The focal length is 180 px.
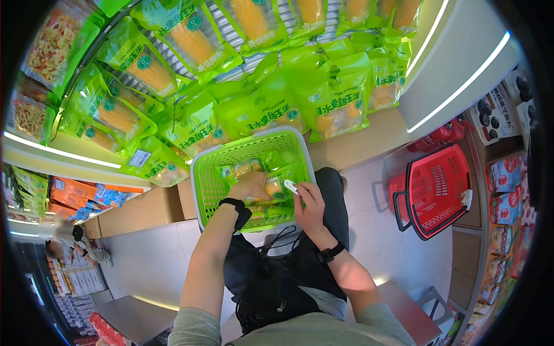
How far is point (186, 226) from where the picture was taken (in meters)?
1.229

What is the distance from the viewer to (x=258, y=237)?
1039 millimetres

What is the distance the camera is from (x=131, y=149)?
375mm

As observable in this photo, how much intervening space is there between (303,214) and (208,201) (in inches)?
13.79

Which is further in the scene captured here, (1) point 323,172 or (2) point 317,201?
(1) point 323,172

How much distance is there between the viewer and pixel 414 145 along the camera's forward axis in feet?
3.019

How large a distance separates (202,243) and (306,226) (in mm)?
242

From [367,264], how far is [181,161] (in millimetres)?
1242

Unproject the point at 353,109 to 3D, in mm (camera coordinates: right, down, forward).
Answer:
(237, -169, 463)

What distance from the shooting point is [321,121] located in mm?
493

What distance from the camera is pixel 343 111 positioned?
0.468m

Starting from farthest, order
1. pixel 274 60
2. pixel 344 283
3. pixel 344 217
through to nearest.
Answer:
pixel 344 217, pixel 274 60, pixel 344 283

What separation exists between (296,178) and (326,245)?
247 millimetres

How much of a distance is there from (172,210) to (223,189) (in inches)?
14.93

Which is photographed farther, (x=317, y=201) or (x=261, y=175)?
(x=261, y=175)

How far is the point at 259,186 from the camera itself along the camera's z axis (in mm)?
550

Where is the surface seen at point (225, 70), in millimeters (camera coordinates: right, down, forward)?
(-116, -235, 374)

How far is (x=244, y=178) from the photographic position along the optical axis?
54.0cm

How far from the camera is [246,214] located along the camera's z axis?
0.493 m

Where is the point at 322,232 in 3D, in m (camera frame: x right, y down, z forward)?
(0.124, 0.166, 0.413)

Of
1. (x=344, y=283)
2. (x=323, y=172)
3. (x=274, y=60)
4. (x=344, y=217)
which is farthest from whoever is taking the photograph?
(x=323, y=172)

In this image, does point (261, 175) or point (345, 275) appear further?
point (261, 175)

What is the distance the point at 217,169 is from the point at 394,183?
0.938 meters
